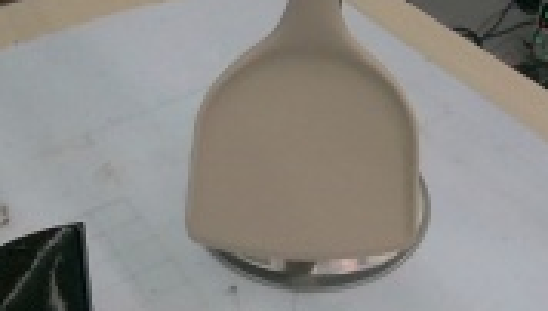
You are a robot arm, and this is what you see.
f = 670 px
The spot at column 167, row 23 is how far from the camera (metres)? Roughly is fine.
Around 0.57 metres.
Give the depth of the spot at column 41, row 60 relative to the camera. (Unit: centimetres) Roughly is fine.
Around 53 centimetres.
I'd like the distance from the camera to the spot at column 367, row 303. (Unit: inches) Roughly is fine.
Around 14 inches.
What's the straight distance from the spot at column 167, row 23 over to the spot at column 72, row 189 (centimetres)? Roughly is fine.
Around 20 centimetres.
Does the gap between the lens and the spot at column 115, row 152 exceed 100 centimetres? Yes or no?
No.
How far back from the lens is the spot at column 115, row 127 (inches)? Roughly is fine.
Around 18 inches.
